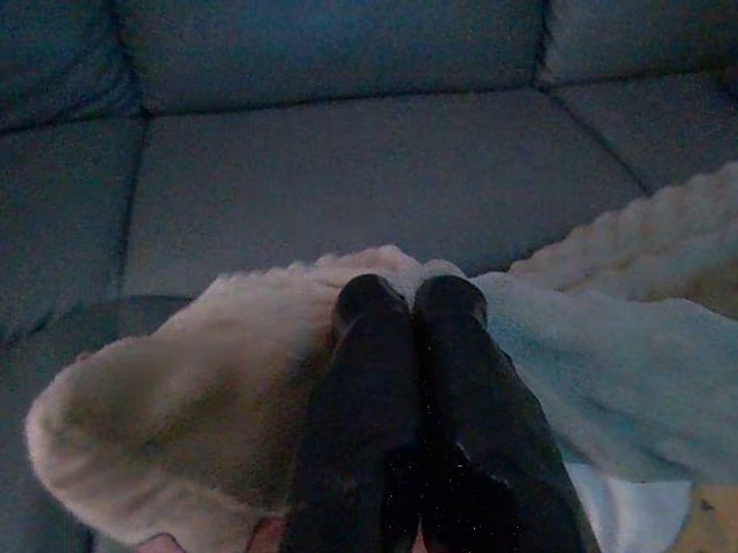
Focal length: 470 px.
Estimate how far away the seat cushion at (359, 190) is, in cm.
47.2
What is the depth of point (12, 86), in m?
0.476
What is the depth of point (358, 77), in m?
0.547
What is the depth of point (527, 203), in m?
0.450
